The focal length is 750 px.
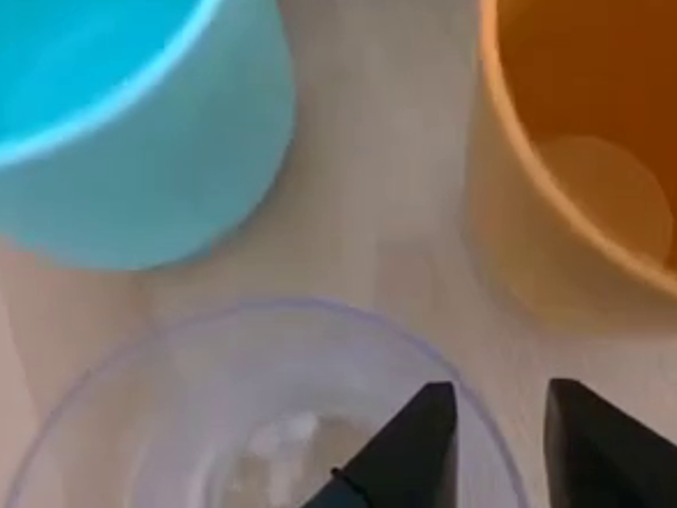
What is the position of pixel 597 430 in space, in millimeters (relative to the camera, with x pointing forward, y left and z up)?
(82, -30, -20)

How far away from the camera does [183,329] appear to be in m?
0.238

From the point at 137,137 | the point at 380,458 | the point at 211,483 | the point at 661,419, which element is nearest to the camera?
the point at 380,458

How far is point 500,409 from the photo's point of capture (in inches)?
7.21

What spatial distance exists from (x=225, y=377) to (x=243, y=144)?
10.4 centimetres

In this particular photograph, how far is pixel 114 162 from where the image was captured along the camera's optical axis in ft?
0.401

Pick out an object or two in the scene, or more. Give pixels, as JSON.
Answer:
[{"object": "small clear plastic cup", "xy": [239, 439]}]

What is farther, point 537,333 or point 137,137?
point 537,333

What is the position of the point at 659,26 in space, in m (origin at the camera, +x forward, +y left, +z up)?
(0.147, -0.065, 0.046)

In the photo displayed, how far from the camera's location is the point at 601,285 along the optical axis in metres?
0.102

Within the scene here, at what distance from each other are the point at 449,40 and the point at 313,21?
1.49 inches

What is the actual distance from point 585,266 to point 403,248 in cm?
9.6

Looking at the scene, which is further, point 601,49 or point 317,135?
point 317,135

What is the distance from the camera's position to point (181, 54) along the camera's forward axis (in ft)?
0.356

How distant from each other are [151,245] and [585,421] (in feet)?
0.375

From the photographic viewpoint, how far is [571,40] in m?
0.155

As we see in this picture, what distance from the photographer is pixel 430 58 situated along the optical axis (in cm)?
20.5

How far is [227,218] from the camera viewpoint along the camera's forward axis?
17.5cm
